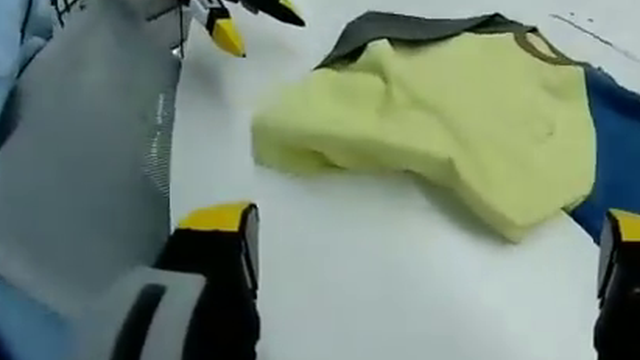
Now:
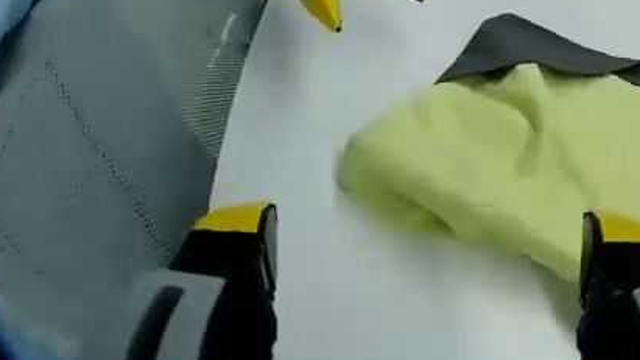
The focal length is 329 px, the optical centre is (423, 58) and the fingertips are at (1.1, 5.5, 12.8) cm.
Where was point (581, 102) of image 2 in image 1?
[434, 57]
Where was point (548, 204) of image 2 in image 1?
[415, 132]
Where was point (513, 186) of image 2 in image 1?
[382, 126]
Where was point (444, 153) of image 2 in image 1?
[323, 116]
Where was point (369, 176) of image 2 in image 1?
[274, 141]
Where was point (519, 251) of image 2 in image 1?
[400, 168]
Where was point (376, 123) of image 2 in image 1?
[272, 106]
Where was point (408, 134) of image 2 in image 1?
[293, 105]
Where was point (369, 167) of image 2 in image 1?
[271, 134]
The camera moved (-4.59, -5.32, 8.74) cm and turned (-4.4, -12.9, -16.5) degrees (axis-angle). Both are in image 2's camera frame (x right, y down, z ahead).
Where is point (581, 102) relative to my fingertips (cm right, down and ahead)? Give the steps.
Same point in image 1: (434, 57)
Lens distortion: too large to triangulate
Depth by eye ≈ 28.1 cm
Right of the camera ≈ 14.8 cm
Down from the camera ≈ 4.1 cm
Offset = (right, down, depth) - fingertips = (14.8, 4.1, 28.1) - (1.1, 5.5, 12.8) = (13.7, -1.4, 15.3) cm
Would closing now pinch that exact spot? no
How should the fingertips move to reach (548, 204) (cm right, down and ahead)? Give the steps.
Same point in image 1: (415, 132)
Lens distortion: too large to triangulate
Depth by eye ≈ 18.5 cm
Right of the camera ≈ 8.0 cm
Down from the camera ≈ 9.4 cm
Offset = (right, down, depth) - fingertips = (8.0, 9.4, 18.5) - (1.1, 5.5, 12.8) = (6.9, 3.9, 5.7) cm
Would closing now pinch that exact spot? no
